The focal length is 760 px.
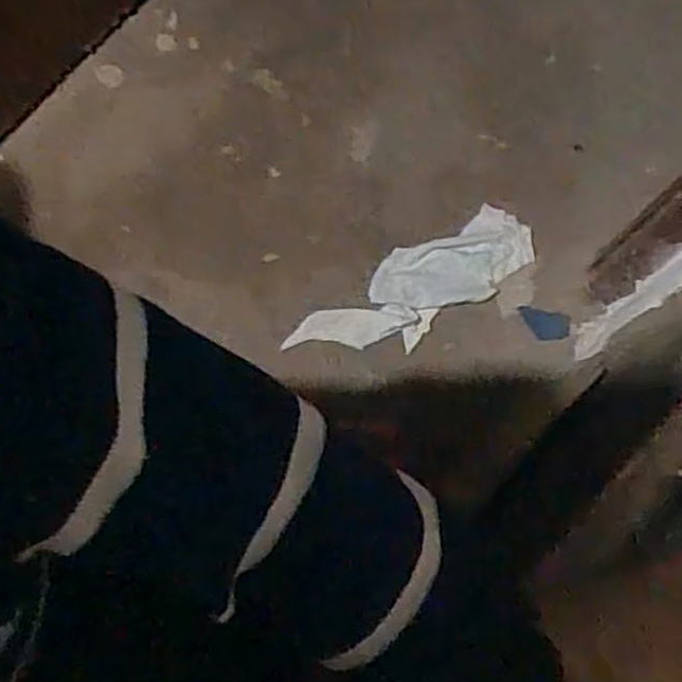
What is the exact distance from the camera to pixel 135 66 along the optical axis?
114.6 cm

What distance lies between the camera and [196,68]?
1.14 m

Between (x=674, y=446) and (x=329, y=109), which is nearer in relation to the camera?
(x=674, y=446)

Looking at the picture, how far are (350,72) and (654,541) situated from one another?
909 mm

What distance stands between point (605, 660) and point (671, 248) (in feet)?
1.79

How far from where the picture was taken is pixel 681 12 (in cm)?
115.0

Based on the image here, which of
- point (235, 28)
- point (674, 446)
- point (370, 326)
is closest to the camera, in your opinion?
point (674, 446)

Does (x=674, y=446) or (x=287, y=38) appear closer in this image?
(x=674, y=446)

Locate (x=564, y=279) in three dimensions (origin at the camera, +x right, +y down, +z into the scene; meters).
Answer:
(0.309, -0.085, 1.046)

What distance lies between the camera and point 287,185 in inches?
43.69

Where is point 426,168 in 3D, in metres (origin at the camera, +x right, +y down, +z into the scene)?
(0.124, -0.251, 1.107)

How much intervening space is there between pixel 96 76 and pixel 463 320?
0.67 m

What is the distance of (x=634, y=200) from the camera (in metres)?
1.06

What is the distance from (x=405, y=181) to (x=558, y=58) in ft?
1.01

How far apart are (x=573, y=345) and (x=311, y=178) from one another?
0.44m

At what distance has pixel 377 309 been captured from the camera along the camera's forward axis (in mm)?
1042

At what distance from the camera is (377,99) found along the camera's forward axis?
1134 mm

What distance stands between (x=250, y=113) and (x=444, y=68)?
0.30 meters

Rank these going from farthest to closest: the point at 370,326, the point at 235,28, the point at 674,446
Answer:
the point at 235,28 > the point at 370,326 > the point at 674,446

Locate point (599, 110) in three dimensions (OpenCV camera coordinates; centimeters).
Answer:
(37.8, -33.6, 111.0)

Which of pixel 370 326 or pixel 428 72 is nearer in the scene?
pixel 370 326

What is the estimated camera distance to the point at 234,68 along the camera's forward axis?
1.13 m

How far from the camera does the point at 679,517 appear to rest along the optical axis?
0.41 metres
